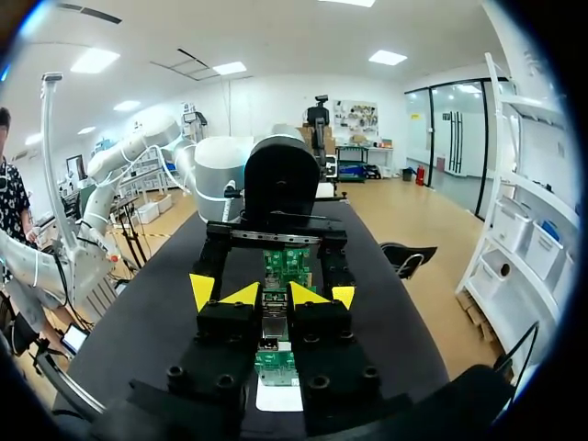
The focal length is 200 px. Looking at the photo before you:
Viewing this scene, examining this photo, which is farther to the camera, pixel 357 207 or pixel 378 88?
pixel 378 88

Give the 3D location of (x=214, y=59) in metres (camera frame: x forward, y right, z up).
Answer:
(2.625, -1.265, 2.932)

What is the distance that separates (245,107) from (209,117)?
90.6 cm

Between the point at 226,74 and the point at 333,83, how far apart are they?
239.4 centimetres

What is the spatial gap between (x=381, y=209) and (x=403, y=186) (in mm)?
1476

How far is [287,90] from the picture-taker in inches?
141.27

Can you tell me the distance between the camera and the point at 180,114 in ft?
12.727

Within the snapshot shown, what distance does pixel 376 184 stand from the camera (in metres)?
3.557

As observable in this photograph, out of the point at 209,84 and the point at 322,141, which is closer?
the point at 322,141

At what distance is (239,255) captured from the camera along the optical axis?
1.669 ft

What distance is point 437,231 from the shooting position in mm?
1767

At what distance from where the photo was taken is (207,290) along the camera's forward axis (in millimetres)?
111

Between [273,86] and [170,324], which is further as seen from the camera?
[273,86]

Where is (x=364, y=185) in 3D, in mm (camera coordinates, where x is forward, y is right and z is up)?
(3524, 1613, 572)

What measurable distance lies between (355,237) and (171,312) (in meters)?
0.523

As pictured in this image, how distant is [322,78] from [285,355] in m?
4.598

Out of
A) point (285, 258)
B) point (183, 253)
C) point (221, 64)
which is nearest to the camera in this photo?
point (285, 258)

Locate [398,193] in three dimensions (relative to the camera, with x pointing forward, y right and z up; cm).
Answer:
(302.4, 209.3, 37.7)

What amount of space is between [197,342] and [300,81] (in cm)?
452.8

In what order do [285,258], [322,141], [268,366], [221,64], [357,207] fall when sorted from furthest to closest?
[221,64] > [357,207] > [322,141] > [285,258] > [268,366]

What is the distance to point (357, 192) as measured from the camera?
10.360 feet

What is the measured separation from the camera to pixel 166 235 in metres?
2.242

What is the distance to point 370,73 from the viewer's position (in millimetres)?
3254
